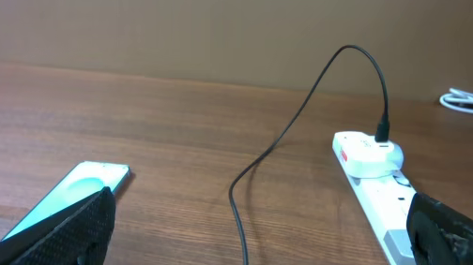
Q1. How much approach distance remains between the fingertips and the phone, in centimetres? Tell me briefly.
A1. Roughly 21.3cm.

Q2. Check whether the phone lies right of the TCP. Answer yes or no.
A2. No.

